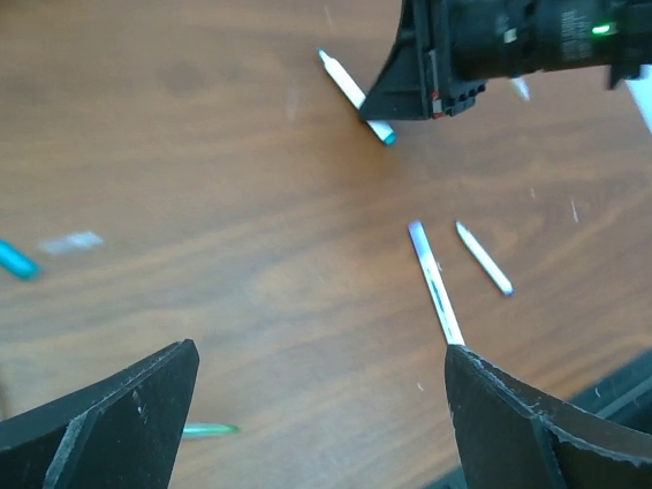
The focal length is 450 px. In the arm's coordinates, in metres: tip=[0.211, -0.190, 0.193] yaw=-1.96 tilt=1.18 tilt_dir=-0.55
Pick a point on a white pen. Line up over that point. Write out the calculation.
White pen: pixel (483, 258)
Spot straight below the gripper: (229, 390)
Offset right in the picture ~ 0.227 m
Offset up in the picture ~ 0.128 m
Picture right, in the arm's axes = (cos(yaw), sin(yaw)) = (cos(-1.96), sin(-1.96)) = (-0.379, -0.925)
Picture up, in the arm's axes = (-sin(yaw), cos(yaw)) = (0.925, -0.379)
Move = offset right * picture right + offset up * picture up = 0.227 * (-0.379, -0.925) + 0.128 * (0.925, -0.379) = (0.032, -0.258) m
Target = tip + move = (0.211, -0.190) + (0.032, -0.258) = (0.243, -0.448) m
Length of the move = sqrt(0.032**2 + (-0.258)**2) = 0.260 m
Lined up already (within 0.02 m)? 0.260 >= 0.02, so no
